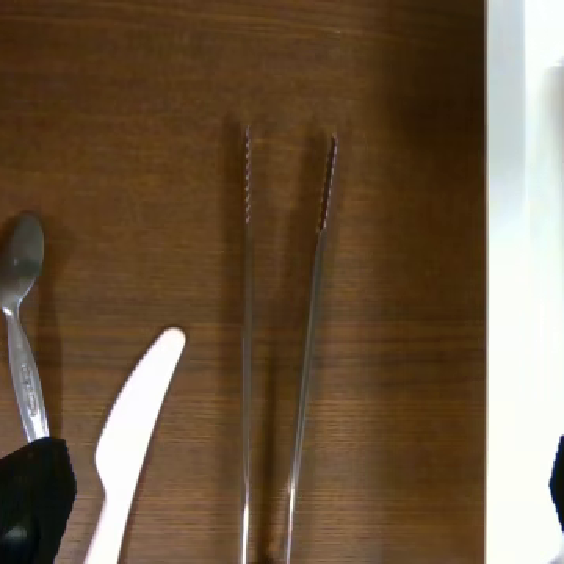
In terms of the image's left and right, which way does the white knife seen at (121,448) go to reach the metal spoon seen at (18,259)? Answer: left
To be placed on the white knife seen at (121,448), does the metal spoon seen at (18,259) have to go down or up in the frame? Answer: down
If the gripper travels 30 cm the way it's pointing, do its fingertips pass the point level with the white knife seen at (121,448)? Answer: yes
